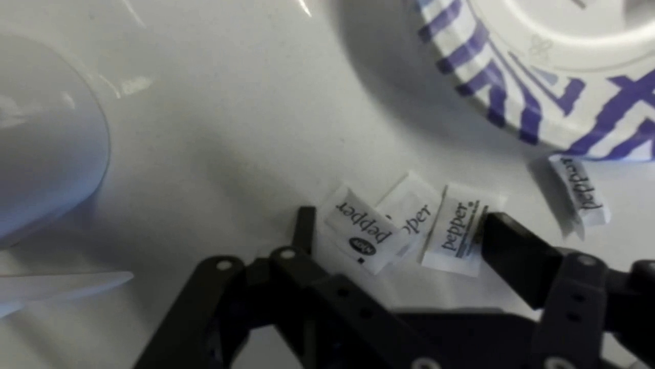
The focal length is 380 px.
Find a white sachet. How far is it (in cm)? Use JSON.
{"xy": [453, 255], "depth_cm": 16.5}
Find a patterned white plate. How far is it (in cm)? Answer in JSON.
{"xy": [549, 60], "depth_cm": 13.4}
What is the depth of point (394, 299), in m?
0.174
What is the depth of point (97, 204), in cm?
16.5
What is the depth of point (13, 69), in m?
0.120
